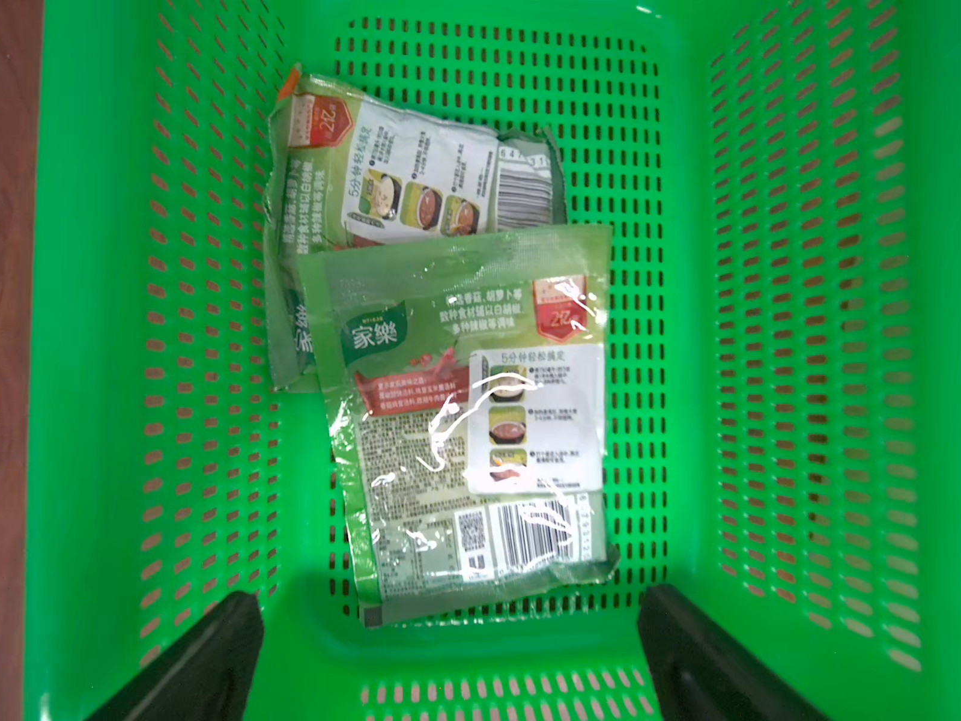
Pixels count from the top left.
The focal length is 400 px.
**Find the distance between the green basket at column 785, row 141 and the camera. Measure in cm.**
17.0cm

**What's the left-right and up-down distance between where the gripper is pointing and the green basket? Measure in cm.**
right 13.9cm / up 9.2cm

